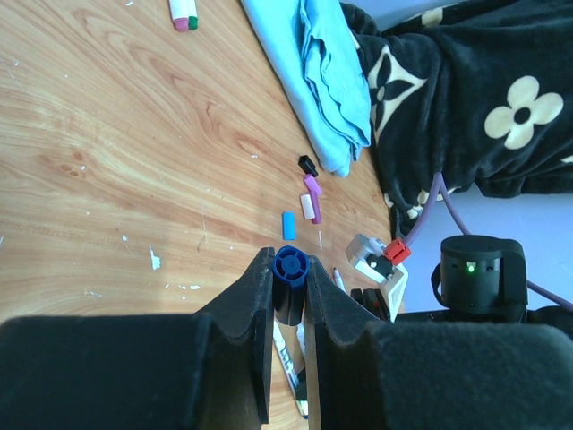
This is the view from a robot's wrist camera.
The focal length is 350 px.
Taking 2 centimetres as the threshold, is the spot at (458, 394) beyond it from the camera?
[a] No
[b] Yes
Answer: [b] Yes
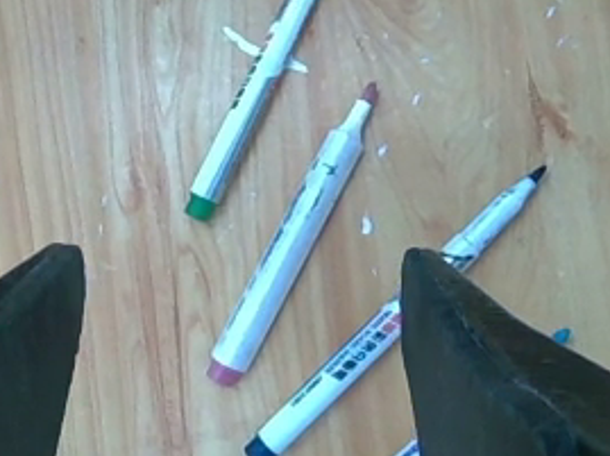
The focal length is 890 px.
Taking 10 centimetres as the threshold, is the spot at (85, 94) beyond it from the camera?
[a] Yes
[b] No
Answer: [a] Yes
